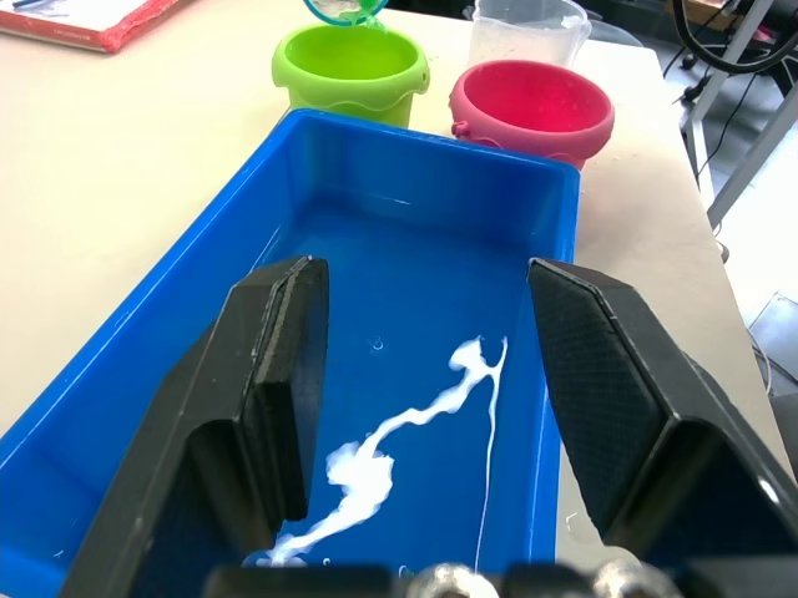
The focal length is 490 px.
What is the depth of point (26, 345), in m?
0.269
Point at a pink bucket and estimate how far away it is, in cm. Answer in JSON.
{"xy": [525, 106], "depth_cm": 38.7}
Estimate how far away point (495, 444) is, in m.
0.230
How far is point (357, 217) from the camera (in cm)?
34.6
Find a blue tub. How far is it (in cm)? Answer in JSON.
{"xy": [428, 224], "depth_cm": 33.6}
